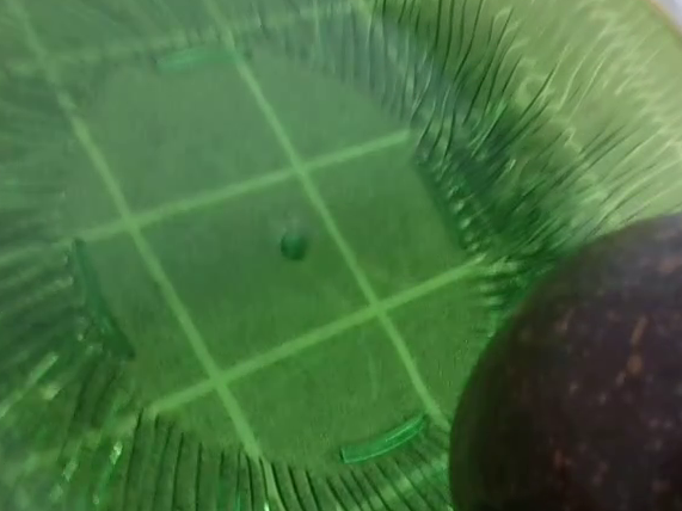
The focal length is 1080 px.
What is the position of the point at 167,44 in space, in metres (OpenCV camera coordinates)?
(-0.043, -0.052, 0.273)

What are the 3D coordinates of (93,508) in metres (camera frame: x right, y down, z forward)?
(-0.049, 0.050, 0.211)

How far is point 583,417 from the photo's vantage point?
0.325 ft

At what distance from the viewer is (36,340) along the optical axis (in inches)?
8.72

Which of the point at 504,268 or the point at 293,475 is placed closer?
the point at 293,475

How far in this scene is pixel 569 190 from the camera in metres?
0.30

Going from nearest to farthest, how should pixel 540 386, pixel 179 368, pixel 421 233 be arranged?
pixel 540 386 < pixel 179 368 < pixel 421 233

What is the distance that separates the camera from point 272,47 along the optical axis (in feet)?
0.96

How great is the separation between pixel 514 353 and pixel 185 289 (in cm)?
14.6

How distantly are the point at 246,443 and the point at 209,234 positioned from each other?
0.169 feet

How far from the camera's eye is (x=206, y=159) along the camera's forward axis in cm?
26.5

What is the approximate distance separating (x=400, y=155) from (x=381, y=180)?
12 mm

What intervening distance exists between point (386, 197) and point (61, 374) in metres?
0.11

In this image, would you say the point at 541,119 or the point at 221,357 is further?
the point at 541,119

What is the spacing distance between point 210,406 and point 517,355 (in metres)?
0.14

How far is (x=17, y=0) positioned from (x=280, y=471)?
0.404ft

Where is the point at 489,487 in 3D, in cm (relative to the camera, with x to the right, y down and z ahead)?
(1.5, 2.3, 10.7)

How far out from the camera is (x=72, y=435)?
0.22 meters

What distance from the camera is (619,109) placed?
11.85 inches

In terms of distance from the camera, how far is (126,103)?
25.9 cm

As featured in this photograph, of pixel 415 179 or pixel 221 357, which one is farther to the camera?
pixel 415 179

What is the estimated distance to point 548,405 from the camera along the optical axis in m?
0.10

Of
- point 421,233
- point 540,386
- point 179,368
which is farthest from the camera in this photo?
point 421,233
